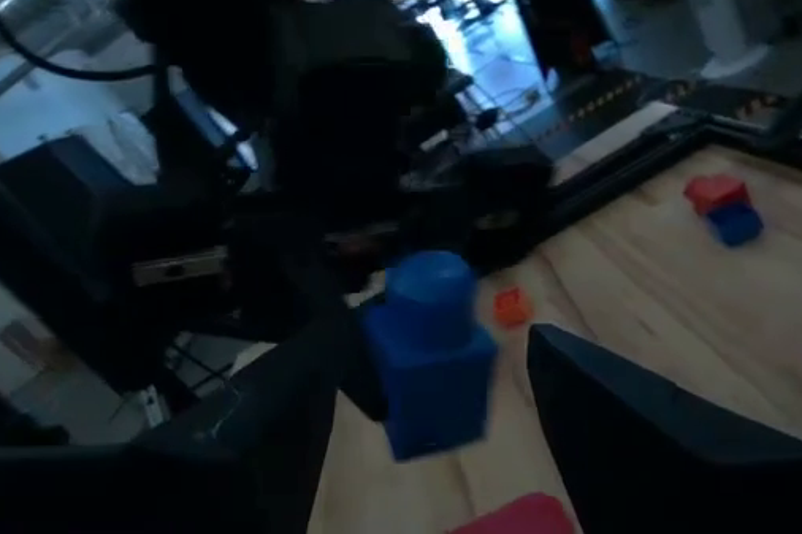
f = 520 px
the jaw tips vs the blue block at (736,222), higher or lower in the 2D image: lower
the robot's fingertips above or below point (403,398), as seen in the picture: above
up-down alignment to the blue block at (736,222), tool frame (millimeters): 72 down
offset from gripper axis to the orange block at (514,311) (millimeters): 113 to the right; 182 down
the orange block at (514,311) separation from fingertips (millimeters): 424
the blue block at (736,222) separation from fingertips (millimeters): 428
